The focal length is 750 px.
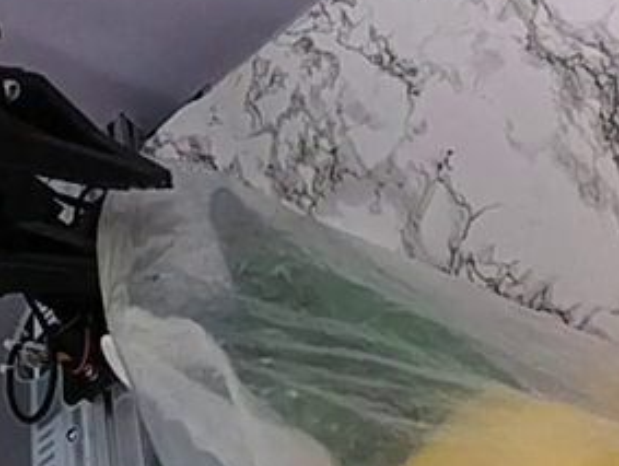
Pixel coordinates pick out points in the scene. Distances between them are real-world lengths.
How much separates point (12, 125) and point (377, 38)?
0.394m

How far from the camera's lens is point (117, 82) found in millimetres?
691

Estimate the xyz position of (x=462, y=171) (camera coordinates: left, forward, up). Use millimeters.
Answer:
(-86, 419, 34)

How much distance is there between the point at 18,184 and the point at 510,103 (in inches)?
11.59

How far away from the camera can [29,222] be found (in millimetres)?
223

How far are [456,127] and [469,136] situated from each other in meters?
0.013

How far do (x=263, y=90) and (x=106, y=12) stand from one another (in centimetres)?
17.8

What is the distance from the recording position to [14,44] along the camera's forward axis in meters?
0.643

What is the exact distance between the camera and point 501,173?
0.401 metres

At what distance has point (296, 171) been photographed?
509mm

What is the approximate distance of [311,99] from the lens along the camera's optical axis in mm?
545

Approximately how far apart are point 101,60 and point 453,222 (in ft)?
1.357

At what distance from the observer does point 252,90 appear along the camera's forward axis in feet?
1.979

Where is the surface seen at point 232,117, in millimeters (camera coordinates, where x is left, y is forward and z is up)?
(61, 600, 93)

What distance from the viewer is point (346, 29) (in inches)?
22.40

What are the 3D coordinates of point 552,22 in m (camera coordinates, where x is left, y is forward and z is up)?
(-0.151, 0.439, 0.129)

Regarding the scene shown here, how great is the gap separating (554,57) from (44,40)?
1.484 feet

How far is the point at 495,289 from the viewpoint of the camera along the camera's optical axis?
0.363 m
